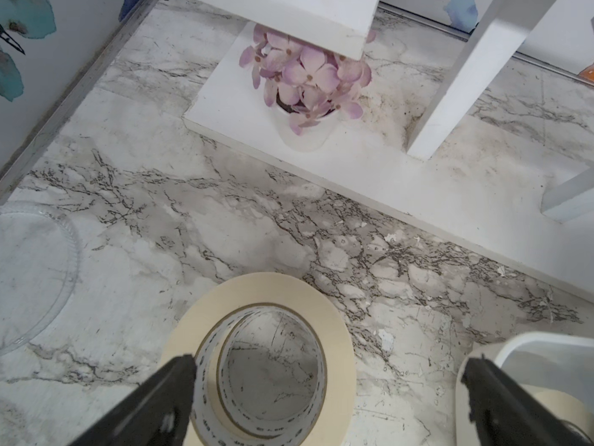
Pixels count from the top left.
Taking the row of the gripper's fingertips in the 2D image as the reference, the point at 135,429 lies below it.
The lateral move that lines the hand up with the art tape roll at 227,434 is 6 centimetres to the left.
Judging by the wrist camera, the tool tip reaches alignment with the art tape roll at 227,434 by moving down.
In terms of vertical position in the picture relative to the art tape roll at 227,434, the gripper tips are further up.
